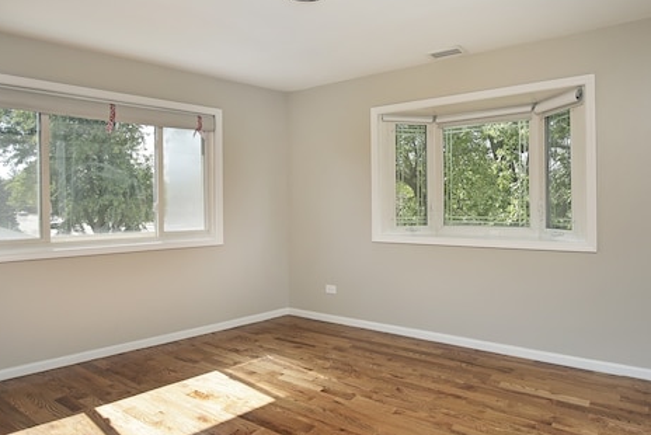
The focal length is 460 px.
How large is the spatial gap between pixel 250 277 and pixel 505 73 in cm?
334

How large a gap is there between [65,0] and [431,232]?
138 inches

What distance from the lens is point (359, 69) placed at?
4507 mm

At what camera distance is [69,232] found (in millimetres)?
4013

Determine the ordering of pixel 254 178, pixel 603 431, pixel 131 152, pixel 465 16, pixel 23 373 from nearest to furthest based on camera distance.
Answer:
pixel 603 431
pixel 465 16
pixel 23 373
pixel 131 152
pixel 254 178

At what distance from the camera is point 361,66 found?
14.5ft

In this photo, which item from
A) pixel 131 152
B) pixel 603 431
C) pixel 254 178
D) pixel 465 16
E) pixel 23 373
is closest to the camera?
pixel 603 431

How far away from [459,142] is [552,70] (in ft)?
3.66

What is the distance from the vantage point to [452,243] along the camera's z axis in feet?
13.6

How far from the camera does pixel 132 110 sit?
4.25m

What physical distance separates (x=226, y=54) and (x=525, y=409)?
11.8ft

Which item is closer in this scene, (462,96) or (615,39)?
(615,39)

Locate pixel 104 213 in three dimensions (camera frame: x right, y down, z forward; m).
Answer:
(-1.94, -0.04, 4.21)

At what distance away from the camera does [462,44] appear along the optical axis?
3.71m

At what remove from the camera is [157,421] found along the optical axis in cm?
286

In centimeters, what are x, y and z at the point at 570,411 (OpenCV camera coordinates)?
(151, 119, 273)

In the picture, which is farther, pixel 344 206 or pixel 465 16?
pixel 344 206

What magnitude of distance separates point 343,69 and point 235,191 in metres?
1.73

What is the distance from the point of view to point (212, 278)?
15.9 feet

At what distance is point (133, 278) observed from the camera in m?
4.28

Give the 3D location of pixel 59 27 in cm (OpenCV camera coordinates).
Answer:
(-192, -139, 346)

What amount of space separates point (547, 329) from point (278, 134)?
3516 millimetres

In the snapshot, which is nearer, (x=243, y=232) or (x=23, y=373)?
(x=23, y=373)
